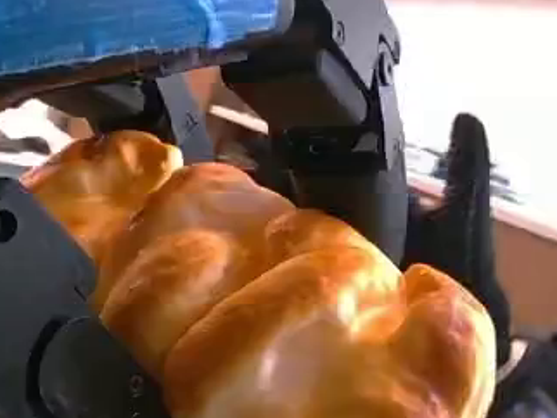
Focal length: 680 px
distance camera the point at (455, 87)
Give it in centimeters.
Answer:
Estimated at 235.8 centimeters.
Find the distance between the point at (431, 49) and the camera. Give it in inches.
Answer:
The depth is 96.7 inches.
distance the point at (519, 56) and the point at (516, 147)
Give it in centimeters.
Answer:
Roughly 30.0 centimeters in a straight line.
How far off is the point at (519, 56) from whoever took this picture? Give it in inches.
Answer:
About 84.5 inches from the camera.
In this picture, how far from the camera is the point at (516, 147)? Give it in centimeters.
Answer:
Its depth is about 213.2 centimeters.
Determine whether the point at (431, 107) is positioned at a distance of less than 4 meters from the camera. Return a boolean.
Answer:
True
